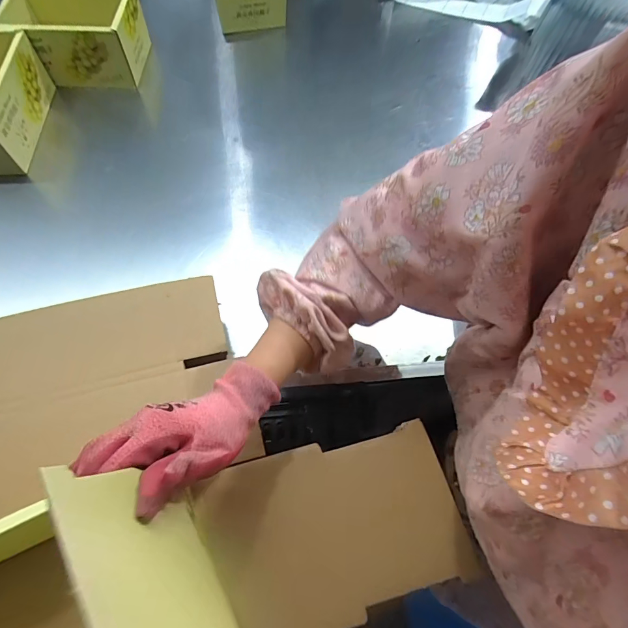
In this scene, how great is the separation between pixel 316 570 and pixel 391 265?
0.269 metres

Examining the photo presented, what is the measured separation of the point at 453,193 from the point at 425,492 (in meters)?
0.270

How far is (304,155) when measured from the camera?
67.7 centimetres

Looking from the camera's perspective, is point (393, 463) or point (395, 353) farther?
point (395, 353)

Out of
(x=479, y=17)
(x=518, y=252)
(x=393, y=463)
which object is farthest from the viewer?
(x=479, y=17)

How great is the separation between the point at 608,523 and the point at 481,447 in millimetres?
135

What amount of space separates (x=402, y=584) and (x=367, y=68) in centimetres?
81.1

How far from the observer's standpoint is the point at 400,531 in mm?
346

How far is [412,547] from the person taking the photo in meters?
0.341

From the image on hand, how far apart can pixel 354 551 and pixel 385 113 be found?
68.9 centimetres

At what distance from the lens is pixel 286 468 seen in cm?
35.1

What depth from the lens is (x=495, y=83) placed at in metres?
0.748

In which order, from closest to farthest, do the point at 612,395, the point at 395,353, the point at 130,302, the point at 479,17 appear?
the point at 612,395, the point at 130,302, the point at 395,353, the point at 479,17

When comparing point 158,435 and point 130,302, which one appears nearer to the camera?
point 158,435

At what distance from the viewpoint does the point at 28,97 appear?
22.73 inches

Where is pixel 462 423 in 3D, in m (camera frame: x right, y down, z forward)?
(0.146, 0.110, 0.393)

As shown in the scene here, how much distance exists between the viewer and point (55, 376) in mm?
372

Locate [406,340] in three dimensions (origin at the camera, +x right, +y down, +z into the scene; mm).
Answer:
(120, 34, 509)

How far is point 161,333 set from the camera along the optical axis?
0.400 metres

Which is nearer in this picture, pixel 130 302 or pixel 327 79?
pixel 130 302

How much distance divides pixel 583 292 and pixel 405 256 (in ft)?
0.407

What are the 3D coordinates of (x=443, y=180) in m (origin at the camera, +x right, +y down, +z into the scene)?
(0.081, -0.086, 0.239)

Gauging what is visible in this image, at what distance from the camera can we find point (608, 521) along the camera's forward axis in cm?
14.7
